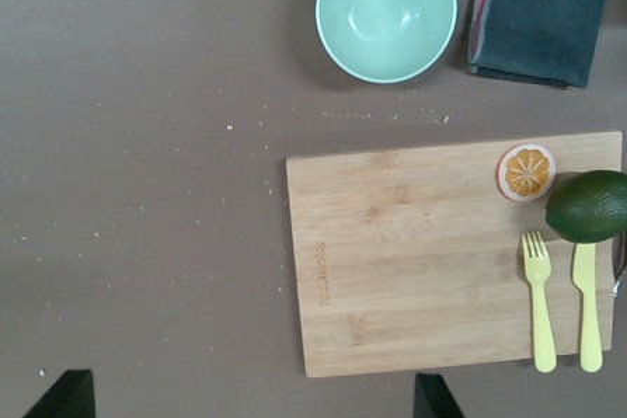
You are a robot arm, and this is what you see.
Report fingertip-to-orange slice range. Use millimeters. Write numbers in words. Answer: four hundred forty-two millimetres
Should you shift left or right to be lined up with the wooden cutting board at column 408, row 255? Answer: right
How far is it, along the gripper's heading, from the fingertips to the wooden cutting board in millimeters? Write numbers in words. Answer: three hundred eighty-two millimetres
